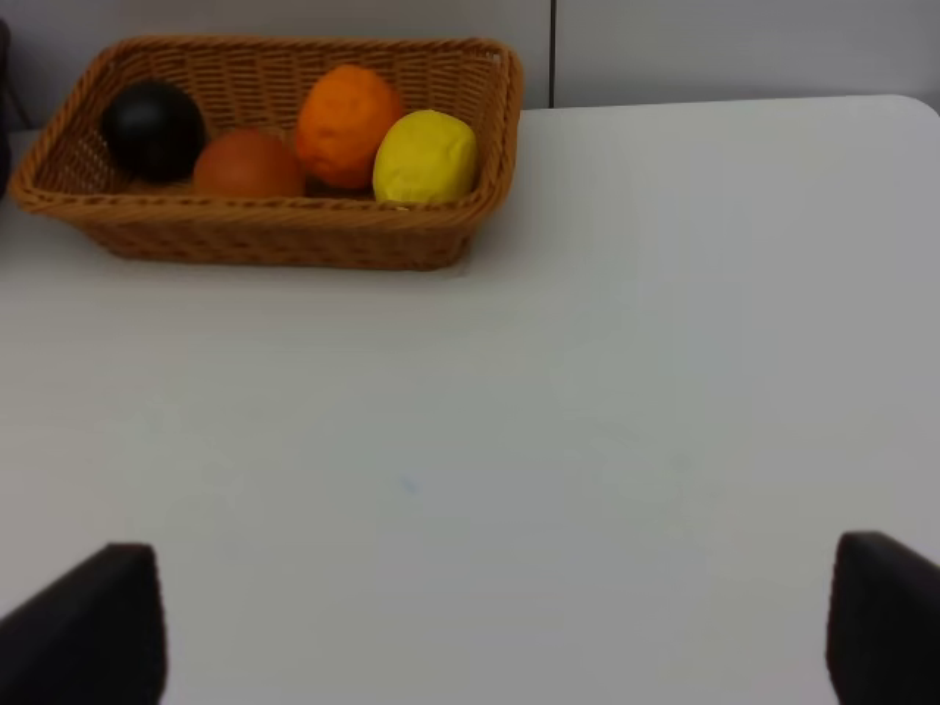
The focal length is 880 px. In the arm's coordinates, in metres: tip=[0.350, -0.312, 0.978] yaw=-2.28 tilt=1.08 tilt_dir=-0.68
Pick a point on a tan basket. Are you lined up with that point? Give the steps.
Tan basket: at (263, 228)
Spot straight below the gripper: below the image
Error right in the image ≈ -0.131 m
Error up in the image ≈ 0.328 m
Image right, in the arm's axes = (cos(yaw), sin(yaw)) = (cos(-2.28), sin(-2.28)) = (-0.651, -0.759)
Image up, in the arm's axes = (-sin(yaw), cos(yaw)) = (0.759, -0.651)
Move = error right × image right + error up × image up = -0.131 × (-0.651, -0.759) + 0.328 × (0.759, -0.651) = (0.334, -0.114) m
Goal = tip + move = (0.350, -0.312) + (0.334, -0.114) = (0.684, -0.426) m
Distance to move = √(0.334² + (-0.114)²) = 0.353 m
Lined up (within 0.02 m)? 0.353 ≥ 0.02, so no
